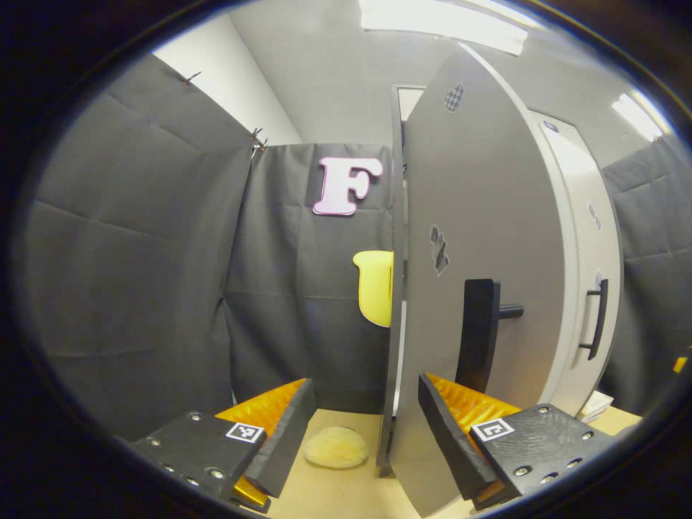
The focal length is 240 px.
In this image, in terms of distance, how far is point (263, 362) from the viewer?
2.730 feet

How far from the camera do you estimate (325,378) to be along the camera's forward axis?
2.676ft

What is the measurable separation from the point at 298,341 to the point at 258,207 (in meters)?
0.63

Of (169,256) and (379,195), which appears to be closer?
(169,256)

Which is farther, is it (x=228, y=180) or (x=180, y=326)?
(x=228, y=180)

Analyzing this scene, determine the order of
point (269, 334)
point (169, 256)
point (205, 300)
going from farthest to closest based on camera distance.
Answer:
point (269, 334)
point (205, 300)
point (169, 256)

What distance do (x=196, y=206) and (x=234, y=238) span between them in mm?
244

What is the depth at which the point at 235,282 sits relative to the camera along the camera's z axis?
879mm

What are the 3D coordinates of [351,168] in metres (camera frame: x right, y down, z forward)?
(0.016, -0.444, 0.919)

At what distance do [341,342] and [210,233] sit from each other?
679mm

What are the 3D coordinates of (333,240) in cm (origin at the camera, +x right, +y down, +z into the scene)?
(-4.9, -8.2, 87.3)

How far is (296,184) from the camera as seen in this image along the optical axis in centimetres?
90.4

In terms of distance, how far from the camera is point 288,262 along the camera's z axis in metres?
0.87

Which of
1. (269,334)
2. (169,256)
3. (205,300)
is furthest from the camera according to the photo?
(269,334)

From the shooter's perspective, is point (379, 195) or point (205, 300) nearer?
point (205, 300)

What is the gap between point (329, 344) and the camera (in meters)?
0.82

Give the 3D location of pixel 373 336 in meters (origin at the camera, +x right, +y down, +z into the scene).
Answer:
(0.100, 0.329, 0.814)

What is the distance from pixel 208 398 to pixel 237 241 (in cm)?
73.7

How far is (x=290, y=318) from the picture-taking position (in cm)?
83.1

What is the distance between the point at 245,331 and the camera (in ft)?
2.74

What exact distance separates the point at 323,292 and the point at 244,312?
1.099 feet

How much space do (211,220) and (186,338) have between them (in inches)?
19.24

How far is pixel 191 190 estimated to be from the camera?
2.112ft
